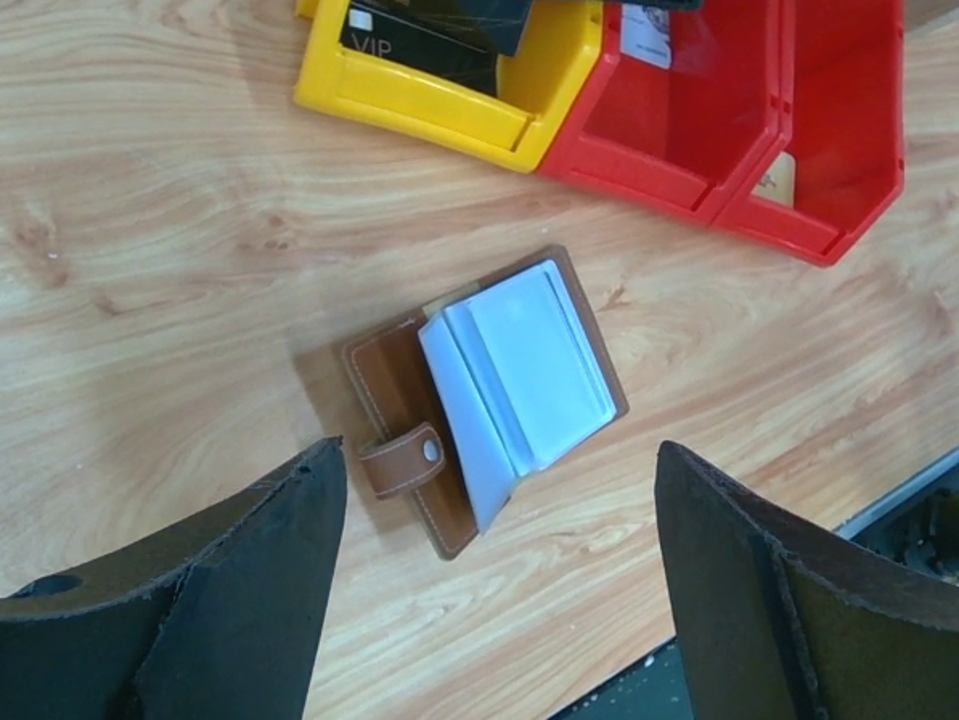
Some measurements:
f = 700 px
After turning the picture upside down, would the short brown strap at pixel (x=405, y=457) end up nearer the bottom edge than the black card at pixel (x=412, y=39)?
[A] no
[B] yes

A

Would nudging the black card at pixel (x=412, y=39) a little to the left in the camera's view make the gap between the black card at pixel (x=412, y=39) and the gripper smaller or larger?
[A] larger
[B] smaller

A

